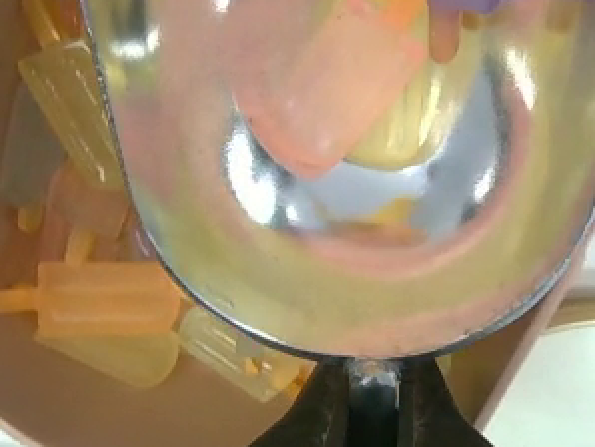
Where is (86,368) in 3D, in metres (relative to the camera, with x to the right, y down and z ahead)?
(-0.043, 0.030, 0.170)

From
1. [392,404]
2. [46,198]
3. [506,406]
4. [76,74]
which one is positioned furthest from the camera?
[506,406]

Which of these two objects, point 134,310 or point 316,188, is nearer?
point 316,188

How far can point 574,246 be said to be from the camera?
9.7cm

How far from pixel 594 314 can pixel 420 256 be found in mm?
75

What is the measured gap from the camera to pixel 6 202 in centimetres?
15.7

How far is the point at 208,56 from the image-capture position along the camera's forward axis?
0.307 ft

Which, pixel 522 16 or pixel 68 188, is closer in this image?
pixel 522 16

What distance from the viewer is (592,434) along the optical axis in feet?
0.60

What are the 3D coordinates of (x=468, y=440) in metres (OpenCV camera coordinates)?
(0.022, 0.028, 0.097)

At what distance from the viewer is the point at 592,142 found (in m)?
0.09

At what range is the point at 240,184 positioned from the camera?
101 mm

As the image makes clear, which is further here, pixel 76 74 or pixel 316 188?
pixel 76 74

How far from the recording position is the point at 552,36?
86mm

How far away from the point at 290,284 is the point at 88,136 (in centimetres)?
5.9

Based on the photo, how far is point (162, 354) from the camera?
0.568 feet

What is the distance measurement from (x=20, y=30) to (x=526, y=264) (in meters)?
0.09

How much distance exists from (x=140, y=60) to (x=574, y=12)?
4.9cm

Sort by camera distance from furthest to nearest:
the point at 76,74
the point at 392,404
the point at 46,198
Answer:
the point at 46,198 → the point at 76,74 → the point at 392,404

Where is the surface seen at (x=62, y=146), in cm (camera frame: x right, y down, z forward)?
(-4.3, -1.4, 15.6)

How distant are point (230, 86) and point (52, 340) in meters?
0.09

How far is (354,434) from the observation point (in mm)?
109
